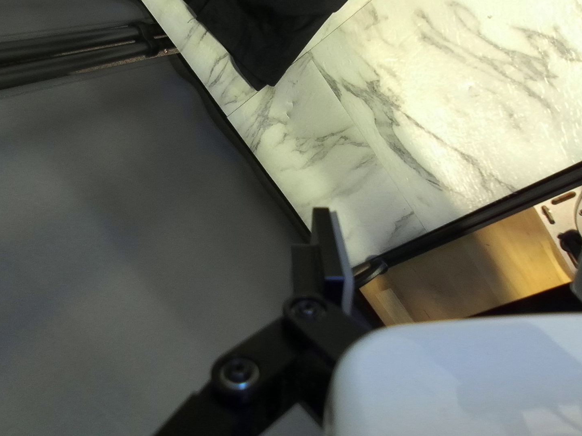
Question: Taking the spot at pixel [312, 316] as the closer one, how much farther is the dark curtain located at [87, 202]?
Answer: 33.4 cm

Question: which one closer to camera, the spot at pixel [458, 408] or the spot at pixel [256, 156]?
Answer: the spot at pixel [458, 408]

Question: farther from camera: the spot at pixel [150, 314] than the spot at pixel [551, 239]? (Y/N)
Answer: N

